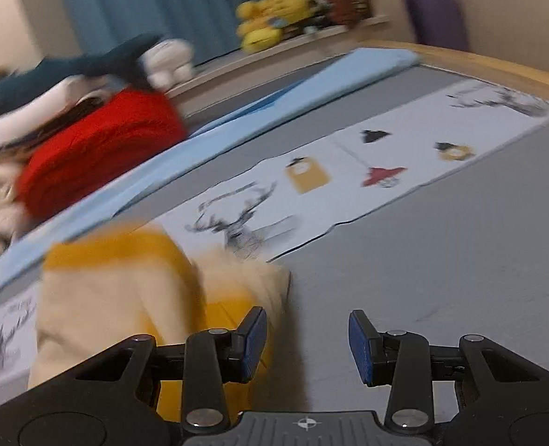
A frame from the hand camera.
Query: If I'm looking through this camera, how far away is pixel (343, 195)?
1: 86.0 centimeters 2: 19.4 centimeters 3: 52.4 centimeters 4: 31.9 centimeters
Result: 3
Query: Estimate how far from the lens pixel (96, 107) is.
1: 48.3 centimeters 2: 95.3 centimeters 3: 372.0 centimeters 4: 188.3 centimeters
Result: 2
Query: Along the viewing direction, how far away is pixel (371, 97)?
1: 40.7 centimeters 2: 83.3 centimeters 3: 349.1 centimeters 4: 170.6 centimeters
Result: 2
